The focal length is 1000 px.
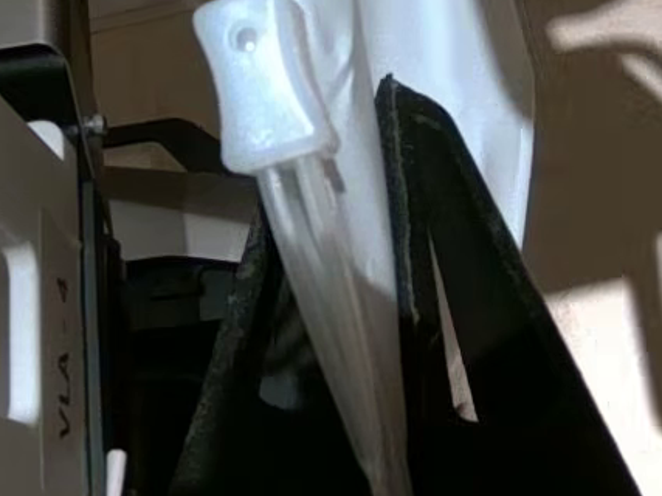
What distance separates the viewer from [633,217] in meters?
0.270

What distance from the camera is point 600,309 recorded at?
0.266 metres

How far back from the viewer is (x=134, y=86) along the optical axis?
3.765 feet

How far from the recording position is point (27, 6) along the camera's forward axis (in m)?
0.418

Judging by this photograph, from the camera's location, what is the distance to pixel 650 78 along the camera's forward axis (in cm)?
28.0

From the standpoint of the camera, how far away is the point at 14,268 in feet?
1.156

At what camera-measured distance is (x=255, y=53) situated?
0.223 feet

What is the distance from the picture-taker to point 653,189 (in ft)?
0.891

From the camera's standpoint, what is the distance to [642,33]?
0.283m
